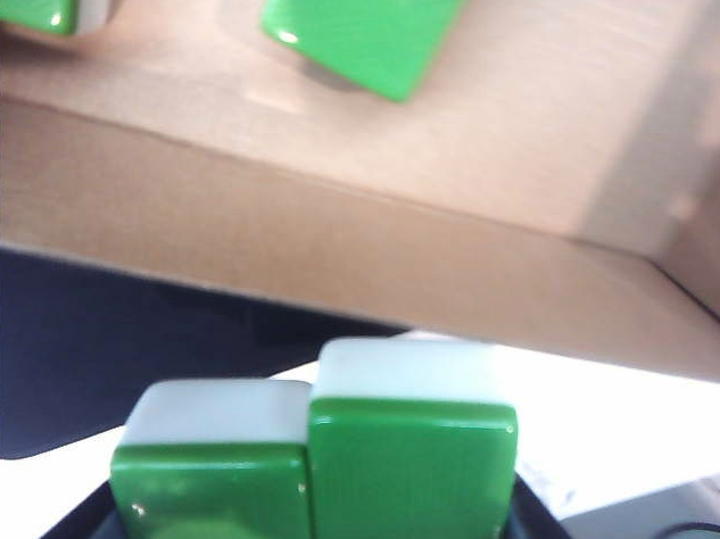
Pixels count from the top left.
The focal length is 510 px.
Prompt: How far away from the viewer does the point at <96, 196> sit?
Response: about 0.099 meters

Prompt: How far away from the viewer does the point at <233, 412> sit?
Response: about 0.091 meters

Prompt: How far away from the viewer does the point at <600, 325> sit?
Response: about 0.112 meters

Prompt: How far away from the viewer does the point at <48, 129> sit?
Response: about 0.116 meters

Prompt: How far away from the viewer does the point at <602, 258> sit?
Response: about 0.146 meters

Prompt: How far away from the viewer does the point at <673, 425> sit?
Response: about 0.195 meters

